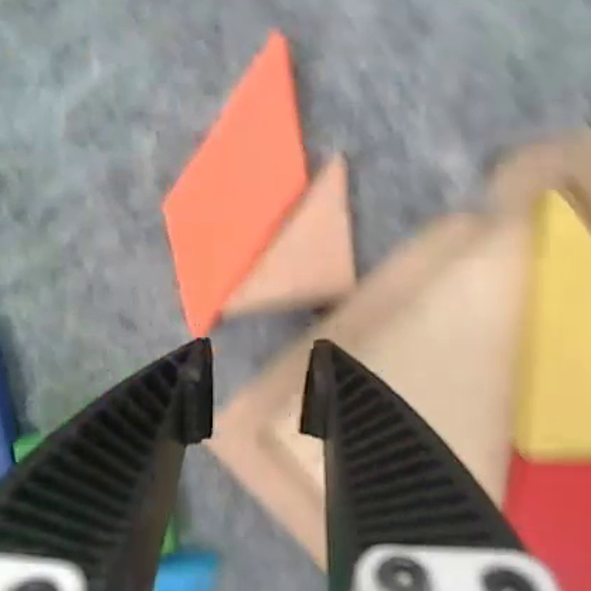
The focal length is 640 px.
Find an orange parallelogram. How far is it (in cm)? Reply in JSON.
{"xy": [238, 187], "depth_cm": 15.6}
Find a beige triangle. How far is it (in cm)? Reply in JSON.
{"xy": [298, 260], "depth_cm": 16.1}
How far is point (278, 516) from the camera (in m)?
0.18
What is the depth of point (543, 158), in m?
0.17
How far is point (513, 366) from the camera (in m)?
0.17
